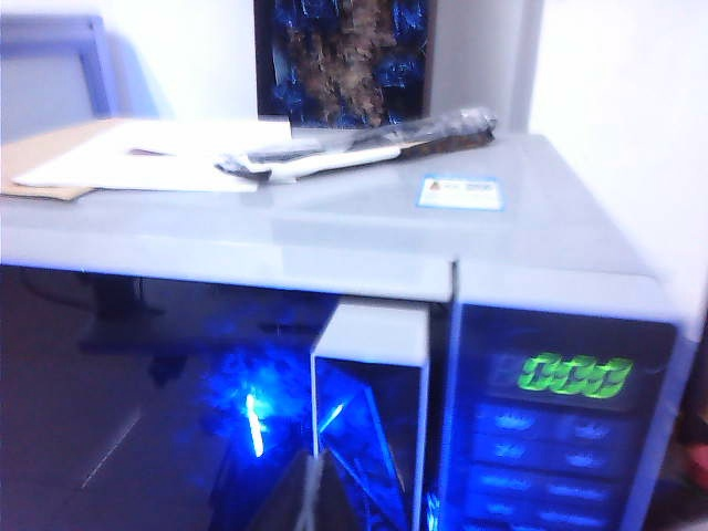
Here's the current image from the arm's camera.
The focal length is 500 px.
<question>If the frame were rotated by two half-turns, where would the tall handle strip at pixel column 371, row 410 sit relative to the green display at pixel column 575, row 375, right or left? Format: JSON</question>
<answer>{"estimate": "left"}</answer>
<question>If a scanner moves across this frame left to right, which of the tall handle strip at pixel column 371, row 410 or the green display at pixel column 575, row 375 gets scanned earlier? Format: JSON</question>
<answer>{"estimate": "the tall handle strip"}</answer>
